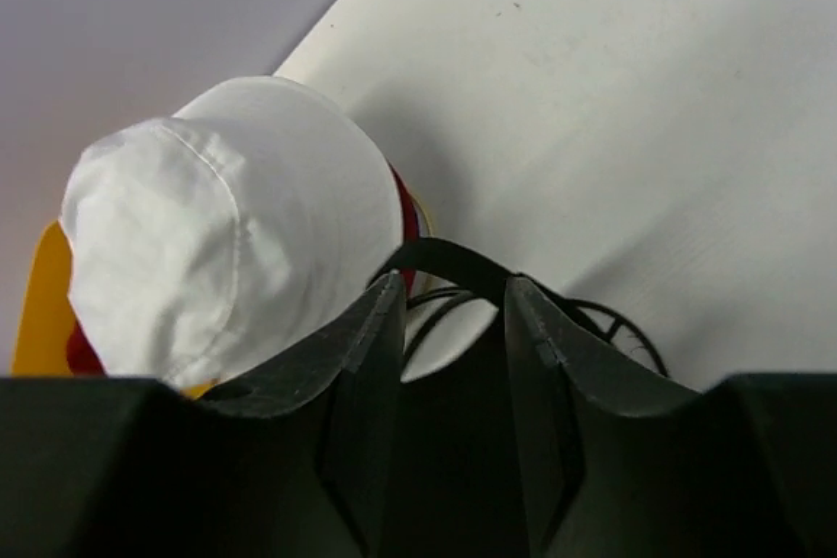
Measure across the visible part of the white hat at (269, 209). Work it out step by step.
True size: about 20.9 cm
Endpoints: (71, 302), (383, 157)
Size in pixels = sqrt((383 - 71)^2 + (302 - 157)^2) = 344 px
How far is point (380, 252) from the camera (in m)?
0.394
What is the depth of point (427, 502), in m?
0.468
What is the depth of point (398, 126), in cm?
53.4
